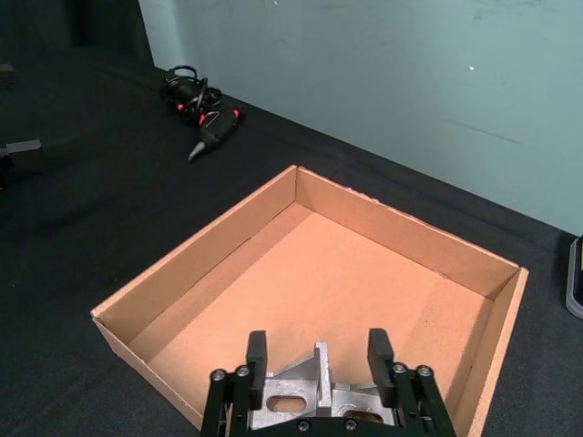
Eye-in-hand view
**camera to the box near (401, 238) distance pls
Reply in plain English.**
Estimated at 29.4 cm.

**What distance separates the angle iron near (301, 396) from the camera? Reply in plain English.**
Looks like 20.2 cm.

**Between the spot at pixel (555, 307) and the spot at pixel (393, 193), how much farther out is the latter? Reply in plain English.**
That's about 9.6 cm.

